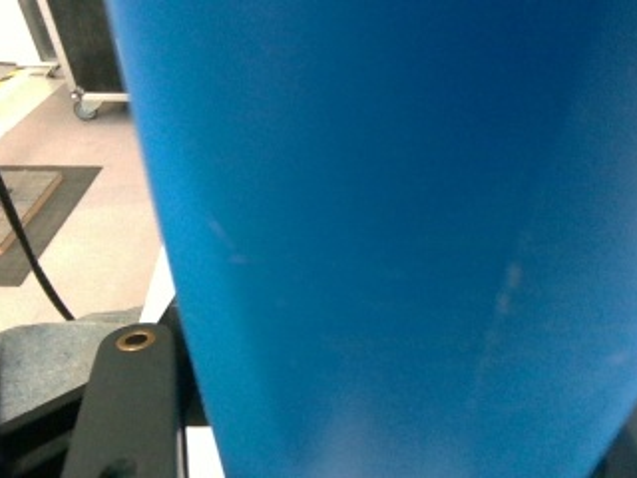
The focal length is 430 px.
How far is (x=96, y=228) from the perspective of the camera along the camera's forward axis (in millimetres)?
1261

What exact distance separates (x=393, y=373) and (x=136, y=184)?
1.532 meters

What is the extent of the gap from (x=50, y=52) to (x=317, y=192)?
2.571 m

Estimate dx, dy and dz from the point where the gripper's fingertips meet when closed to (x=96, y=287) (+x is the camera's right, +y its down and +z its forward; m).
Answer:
(-0.573, 0.116, 0.972)

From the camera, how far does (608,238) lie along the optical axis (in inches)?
1.76

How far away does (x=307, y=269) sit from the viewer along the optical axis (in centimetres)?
4.8

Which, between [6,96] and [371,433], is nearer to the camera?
[371,433]

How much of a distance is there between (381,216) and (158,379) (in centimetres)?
4.9

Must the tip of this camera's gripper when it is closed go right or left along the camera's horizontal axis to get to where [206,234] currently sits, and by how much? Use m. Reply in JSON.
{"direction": "left", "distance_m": 0.019}

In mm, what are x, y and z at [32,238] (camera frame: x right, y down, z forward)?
(-829, -3, 1222)

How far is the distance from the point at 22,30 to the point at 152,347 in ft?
8.406

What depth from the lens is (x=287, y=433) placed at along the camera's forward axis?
0.064 m

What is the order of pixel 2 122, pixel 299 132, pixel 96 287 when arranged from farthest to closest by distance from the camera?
pixel 2 122, pixel 96 287, pixel 299 132

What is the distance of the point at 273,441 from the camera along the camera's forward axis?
0.216 feet

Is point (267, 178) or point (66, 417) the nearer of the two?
point (267, 178)

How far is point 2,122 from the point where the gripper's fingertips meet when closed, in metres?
2.162

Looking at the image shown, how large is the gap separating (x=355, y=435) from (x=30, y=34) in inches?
99.42

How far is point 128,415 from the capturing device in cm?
6.4

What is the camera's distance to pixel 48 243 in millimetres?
1205

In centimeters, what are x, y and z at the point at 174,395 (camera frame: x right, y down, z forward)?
(-2.3, 2.5, 6.7)

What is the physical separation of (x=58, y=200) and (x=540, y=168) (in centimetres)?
158.2

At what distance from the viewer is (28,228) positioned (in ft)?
4.110

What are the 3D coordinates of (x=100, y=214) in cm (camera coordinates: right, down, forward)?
(-67.6, -7.7, 131.6)

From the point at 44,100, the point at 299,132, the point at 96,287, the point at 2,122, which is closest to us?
the point at 299,132

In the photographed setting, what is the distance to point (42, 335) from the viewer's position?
1.110 feet

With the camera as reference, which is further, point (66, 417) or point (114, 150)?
point (114, 150)

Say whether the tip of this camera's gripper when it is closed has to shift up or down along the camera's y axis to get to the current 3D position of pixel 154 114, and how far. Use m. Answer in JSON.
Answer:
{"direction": "up", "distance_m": 0.022}
